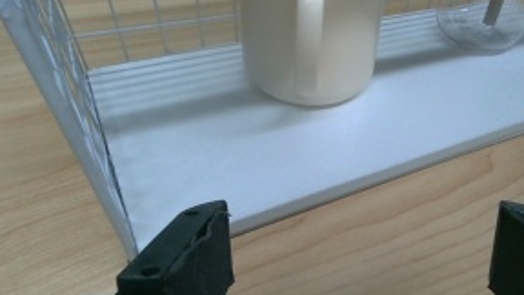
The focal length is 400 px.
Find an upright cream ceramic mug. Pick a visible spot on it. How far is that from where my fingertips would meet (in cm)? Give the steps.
Where the fingertips would meet: at (355, 230), depth: about 11.4 cm
Upright cream ceramic mug: at (312, 40), depth: about 17.9 cm
Ahead = object depth - fingertip depth = 17.9 - 11.4 = 6.5 cm
Right of the fingertips: about -1.4 cm
Down from the fingertips: about -8.1 cm
Total distance = sqrt(ahead^2 + right^2 + down^2) = sqrt(6.5^2 + (-1.4)^2 + (-8.1)^2) = 10.5 cm
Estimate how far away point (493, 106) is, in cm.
26.4
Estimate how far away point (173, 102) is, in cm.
23.7
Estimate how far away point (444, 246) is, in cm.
20.6
